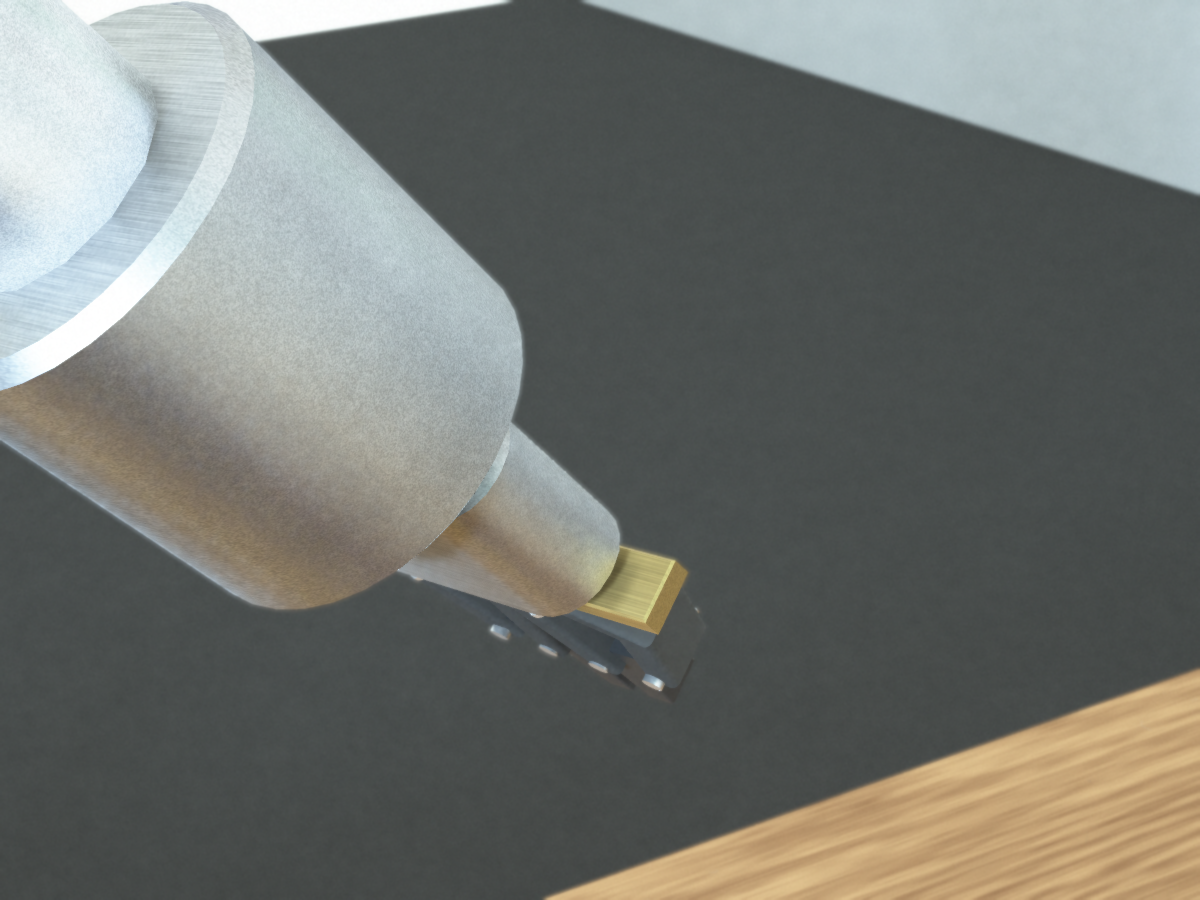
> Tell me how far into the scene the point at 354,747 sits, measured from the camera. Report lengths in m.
2.18 meters
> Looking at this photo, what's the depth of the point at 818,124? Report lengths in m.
3.97 meters
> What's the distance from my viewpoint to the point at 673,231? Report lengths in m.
3.48 meters
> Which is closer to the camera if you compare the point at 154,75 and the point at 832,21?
the point at 154,75
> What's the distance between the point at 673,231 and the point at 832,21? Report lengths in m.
0.96 meters
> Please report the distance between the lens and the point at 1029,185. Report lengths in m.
3.64 meters
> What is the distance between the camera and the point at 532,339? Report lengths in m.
3.10 meters
